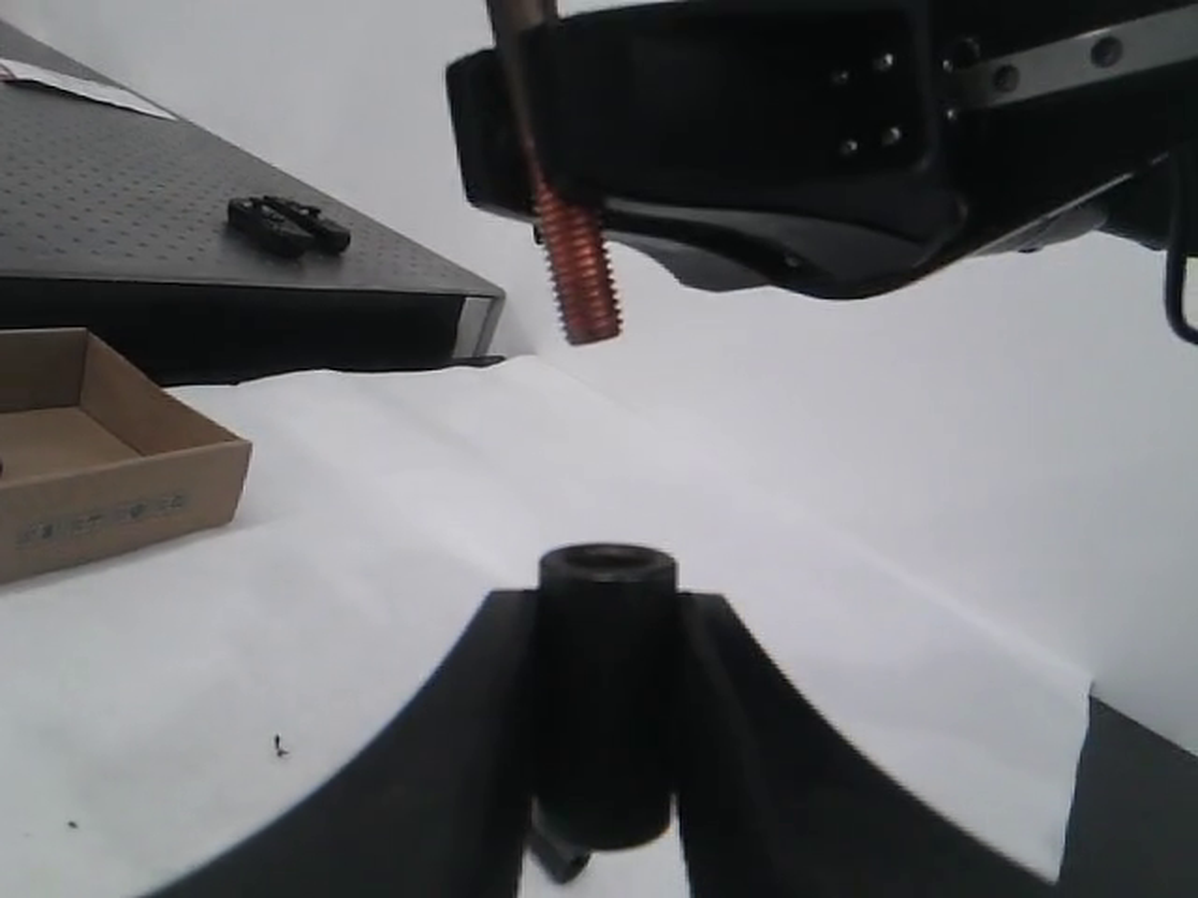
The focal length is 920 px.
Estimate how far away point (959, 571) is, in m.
0.768
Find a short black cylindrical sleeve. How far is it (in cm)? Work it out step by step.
Position in the image: (607, 721)
Opposite edges: (606, 543), (606, 850)
Apparent size = 850 - 543 = 307 px
Physical size ≈ 3.5 cm
Distance from the camera = focal length × physical size / apparent size = 920 × 3.5 / 307 = 10.5 cm
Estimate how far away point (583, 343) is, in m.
0.138
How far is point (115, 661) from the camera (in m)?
0.382
